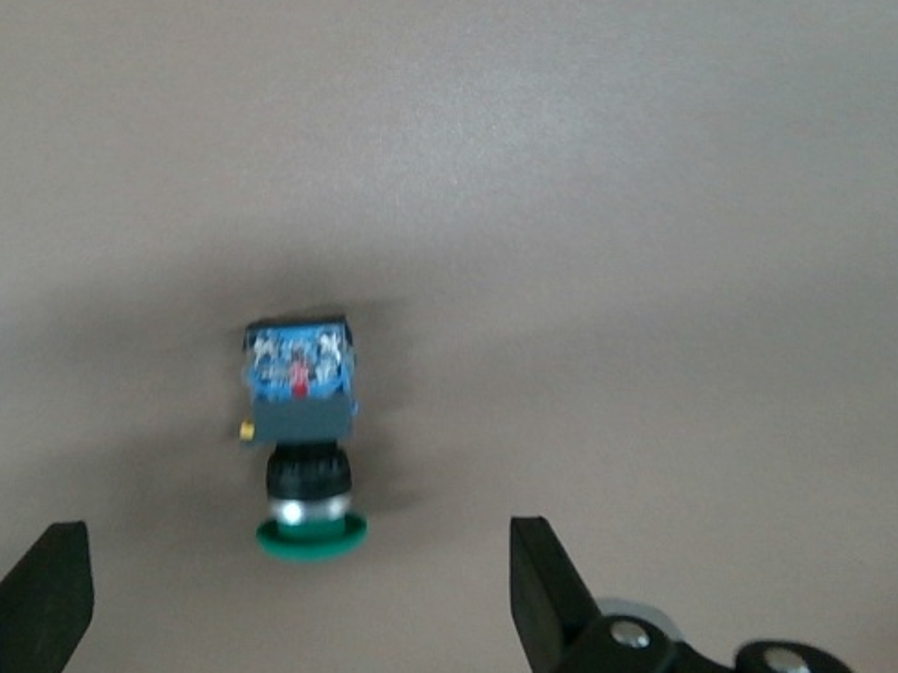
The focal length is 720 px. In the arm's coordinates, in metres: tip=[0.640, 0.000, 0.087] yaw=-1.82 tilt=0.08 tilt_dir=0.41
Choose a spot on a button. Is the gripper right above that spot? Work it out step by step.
Button: at (301, 437)
Where the gripper would land: (322, 443)
Gap right in the image ≈ -0.007 m
Gap up in the image ≈ 0.002 m
Image right, in the arm's axes = (cos(yaw), sin(yaw)) = (cos(-1.82), sin(-1.82)) = (-0.247, -0.969)
Image up, in the arm's axes = (-sin(yaw), cos(yaw)) = (0.969, -0.247)
Move = gap right · image right + gap up · image up = -0.007 · (-0.247, -0.969) + 0.002 · (0.969, -0.247) = (0.004, 0.006) m
New position = tip + move = (0.640, 0.000) + (0.004, 0.006) = (0.644, 0.006) m
Length of the move = √(0.004² + 0.006²) = 0.007 m
Lined up (within 0.02 m)? 0.007 < 0.02, so yes
